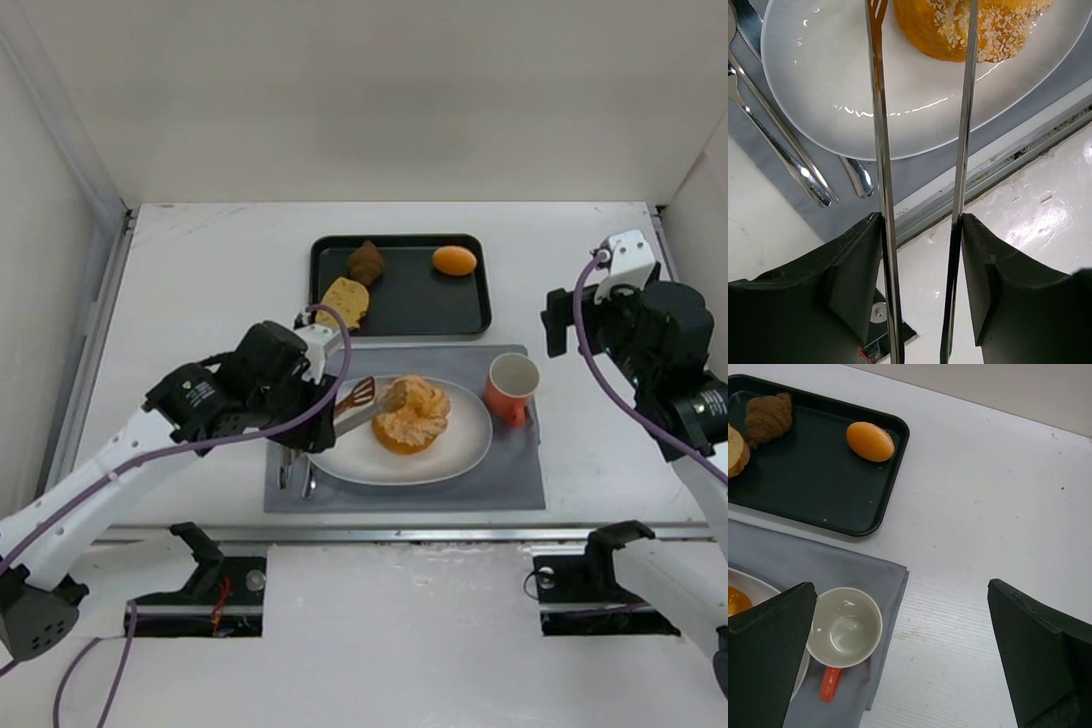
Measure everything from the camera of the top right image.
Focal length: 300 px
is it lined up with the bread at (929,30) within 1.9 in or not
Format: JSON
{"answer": true}

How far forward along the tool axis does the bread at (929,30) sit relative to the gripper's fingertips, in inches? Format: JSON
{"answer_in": 5.7}

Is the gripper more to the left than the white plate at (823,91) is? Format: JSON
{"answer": false}

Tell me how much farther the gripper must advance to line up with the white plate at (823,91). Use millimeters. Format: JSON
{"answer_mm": 146}

